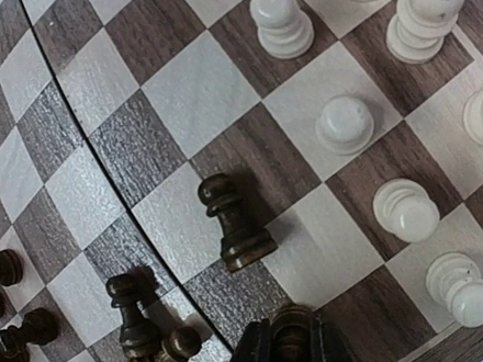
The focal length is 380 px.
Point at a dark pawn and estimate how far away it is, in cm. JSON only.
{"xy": [247, 242], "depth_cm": 9.6}
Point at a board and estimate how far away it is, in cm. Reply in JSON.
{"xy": [105, 80], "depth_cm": 12.1}
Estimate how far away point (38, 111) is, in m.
0.126
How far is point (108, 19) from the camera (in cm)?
12.2
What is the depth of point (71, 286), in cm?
12.2
